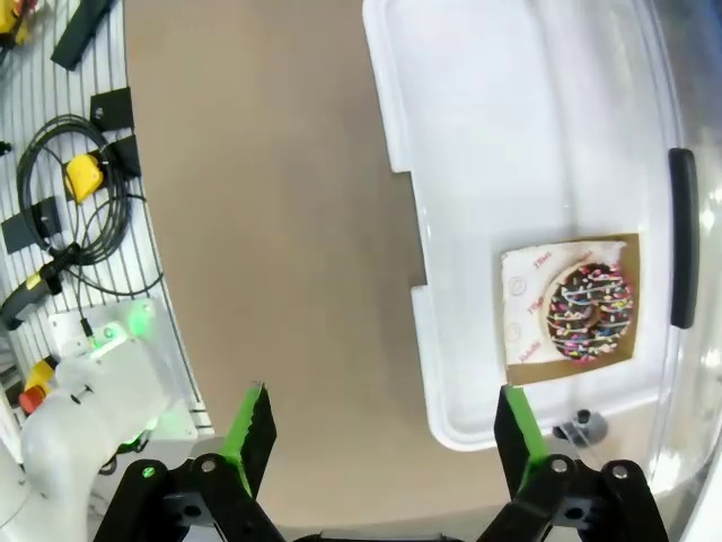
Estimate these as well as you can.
<question>What's the distance between the point at (650, 268) and the sprinkled donut at (589, 303)?</question>
<answer>About 10.1 centimetres</answer>
<question>Compute the depth of the sprinkled donut at (589, 303) in camera coordinates.</question>
<answer>About 32.5 centimetres</answer>
<question>The point at (663, 117) and the point at (120, 176): which is further from the camera?</question>
<answer>The point at (120, 176)</answer>
<question>How far is the point at (491, 278) from where the picture was taken?</question>
<answer>About 36.1 centimetres</answer>
<question>Can you estimate how far the point at (469, 325) is from the point at (308, 358)?</question>
<answer>About 15.9 centimetres</answer>
<question>the camera and the point at (650, 268) more than 53 centimetres apart?</question>
<answer>No</answer>
